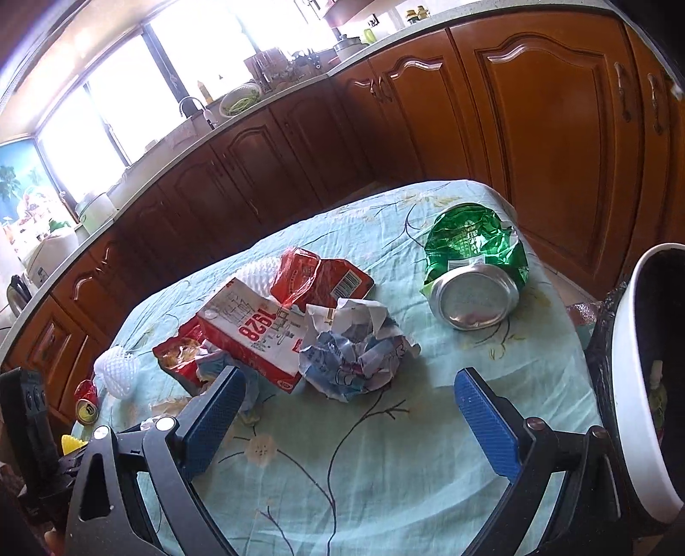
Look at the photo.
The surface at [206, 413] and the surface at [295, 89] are 1420 mm apart.
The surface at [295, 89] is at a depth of 1000 mm.
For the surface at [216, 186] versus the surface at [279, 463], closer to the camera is the surface at [279, 463].
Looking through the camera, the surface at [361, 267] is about 243 mm away.
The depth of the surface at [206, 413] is 75 mm.
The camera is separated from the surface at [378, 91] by 795 mm.
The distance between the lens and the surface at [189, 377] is 177 mm.
